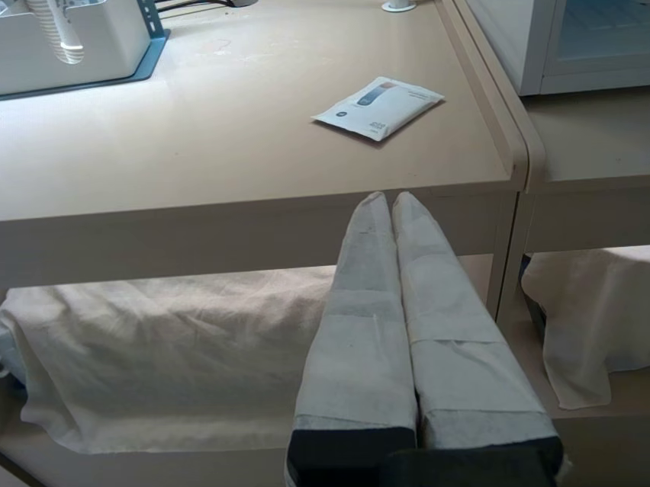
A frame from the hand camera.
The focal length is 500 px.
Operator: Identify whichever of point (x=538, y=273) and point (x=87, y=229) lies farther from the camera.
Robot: Point (x=538, y=273)
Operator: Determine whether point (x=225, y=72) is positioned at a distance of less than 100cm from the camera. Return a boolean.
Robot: True
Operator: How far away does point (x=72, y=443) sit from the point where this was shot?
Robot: 88.8cm
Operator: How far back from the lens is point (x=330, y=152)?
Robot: 52.9cm
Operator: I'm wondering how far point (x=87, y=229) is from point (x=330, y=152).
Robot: 25.8cm
